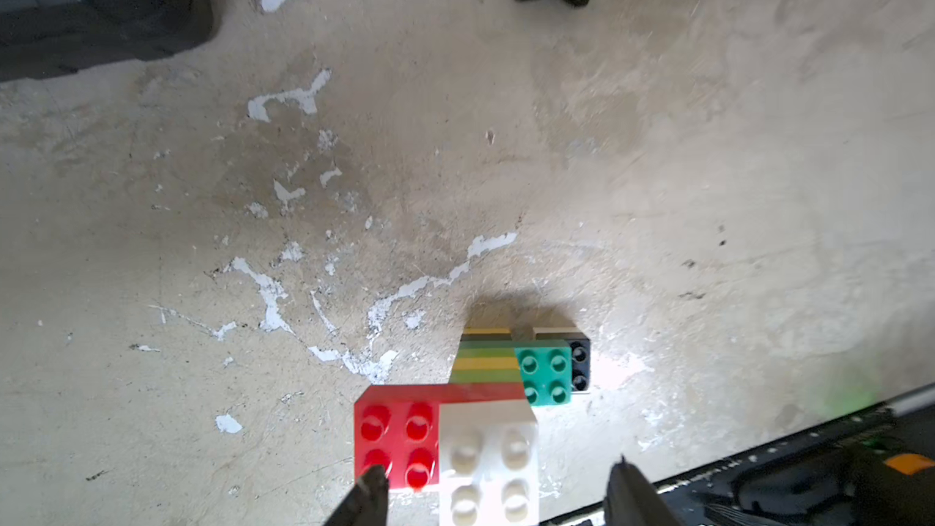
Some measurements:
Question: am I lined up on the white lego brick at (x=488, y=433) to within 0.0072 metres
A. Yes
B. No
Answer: B

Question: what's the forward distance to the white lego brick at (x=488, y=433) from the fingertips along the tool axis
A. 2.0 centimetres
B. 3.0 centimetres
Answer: B

